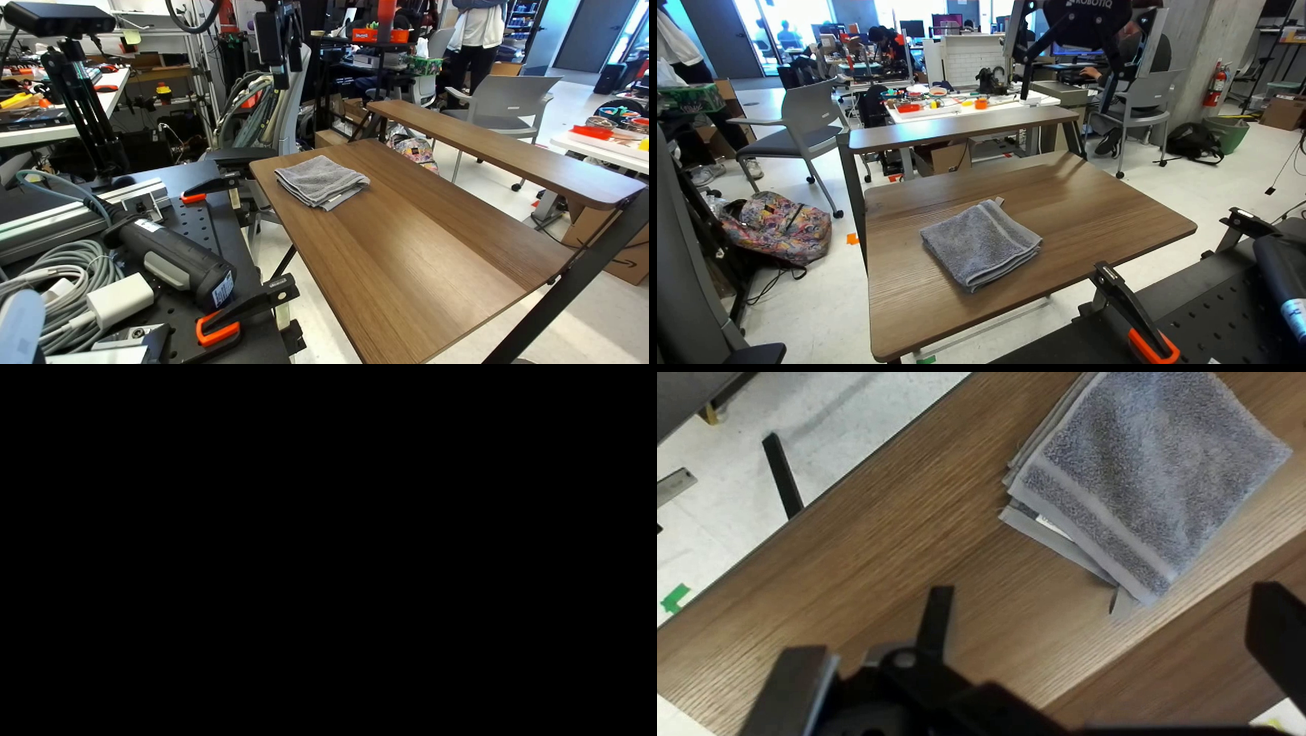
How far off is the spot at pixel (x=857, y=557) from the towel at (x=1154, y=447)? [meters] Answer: Approximately 0.257 meters.
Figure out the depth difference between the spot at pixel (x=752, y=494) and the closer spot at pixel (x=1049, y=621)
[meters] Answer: Approximately 0.687 meters.
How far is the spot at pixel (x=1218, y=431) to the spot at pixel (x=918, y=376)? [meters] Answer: Approximately 0.797 meters.
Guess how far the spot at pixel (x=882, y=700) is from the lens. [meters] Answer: Approximately 0.112 meters.
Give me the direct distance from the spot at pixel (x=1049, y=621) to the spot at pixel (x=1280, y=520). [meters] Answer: Approximately 0.225 meters.
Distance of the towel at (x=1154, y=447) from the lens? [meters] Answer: Approximately 0.419 meters.
